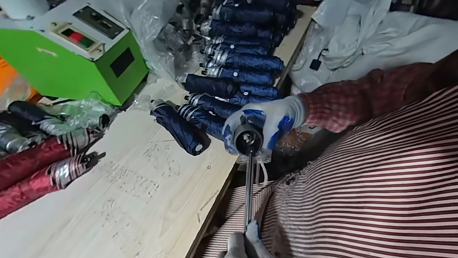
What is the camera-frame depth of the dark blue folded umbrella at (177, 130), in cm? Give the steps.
Opposite edges: (151, 100), (205, 149)
Real size across the view ≈ 19.5 cm
Size in the image = √((205 − 151)² + (149 − 100)²) = 73 px
Focal length ≈ 190 px
Depth = focal length × real size / size in the image = 190 × 19.5 / 73 = 50.8 cm
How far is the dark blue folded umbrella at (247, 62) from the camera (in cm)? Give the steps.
Opposite edges: (212, 56), (284, 65)
Real size across the view ≈ 22.2 cm
Size in the image = √((284 − 212)² + (65 − 56)²) = 73 px
Depth = focal length × real size / size in the image = 190 × 22.2 / 73 = 57.8 cm
